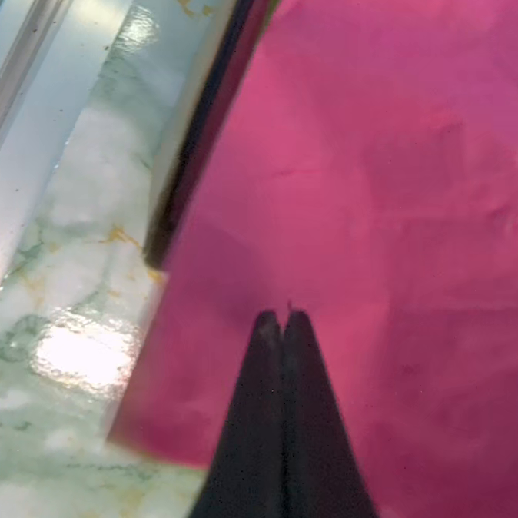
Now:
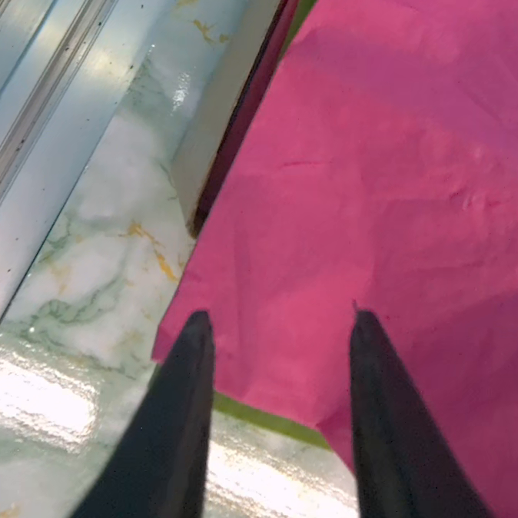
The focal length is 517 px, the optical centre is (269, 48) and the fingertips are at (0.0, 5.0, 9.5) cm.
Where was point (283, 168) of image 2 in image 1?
[267, 178]
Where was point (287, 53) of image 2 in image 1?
[266, 31]
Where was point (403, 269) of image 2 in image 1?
[426, 307]
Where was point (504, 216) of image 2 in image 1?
out of view
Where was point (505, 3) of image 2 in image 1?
out of view
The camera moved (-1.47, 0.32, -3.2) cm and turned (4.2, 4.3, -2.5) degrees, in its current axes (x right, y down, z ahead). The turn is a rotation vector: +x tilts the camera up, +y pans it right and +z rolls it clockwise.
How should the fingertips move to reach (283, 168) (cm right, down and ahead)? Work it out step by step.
In image 1: (267, 178)
Lens distortion: small
Corrected for the turn = (267, 178) rotated by (-4.2, -4.3, 2.5) degrees = (221, 219)
Disparity in x = 221 - 283 = -62 px
Pixels from centre = 221 - 269 = -48 px
Depth = (focal length * move right - pixels from centre * move ahead) / disparity = (517 * (-1.47) - (-48) * (-3.2)) / (-62) = (-759.99 - 153.6) / (-62) = -913.59 / (-62) = 14.7 cm
Right of the camera ~ 0.4 cm
Down from the camera ~ 3.2 cm
Offset = (right, down, depth) - fingertips = (0.4, 3.2, 14.7) - (0.0, 5.0, 9.5) = (0.4, -1.8, 5.2) cm
Between the fingers? no
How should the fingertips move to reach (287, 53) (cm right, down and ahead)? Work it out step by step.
In image 1: (266, 31)
Lens distortion: small
Corrected for the turn = (266, 31) rotated by (-4.2, -4.3, 2.5) degrees = (227, 68)
Disparity in x = 227 - 287 = -60 px
Pixels from centre = 227 - 269 = -42 px
Depth = (focal length * move right - pixels from centre * move ahead) / disparity = (517 * (-1.47) - (-42) * (-3.2)) / (-60) = (-759.99 - 134.4) / (-60) = -894.39 / (-60) = 14.9 cm
Right of the camera = (x - centre x) * depth / focal length = (287 - 269) * 14.9 / 517 = 0.5 cm
Down from the camera = (y - centre y) * depth / focal length = (53 - 48) * 14.9 / 517 = 0.1 cm
Offset = (right, down, depth) - fingertips = (0.5, 0.1, 14.9) - (0.0, 5.0, 9.5) = (0.5, -4.9, 5.4) cm
Between the fingers? no
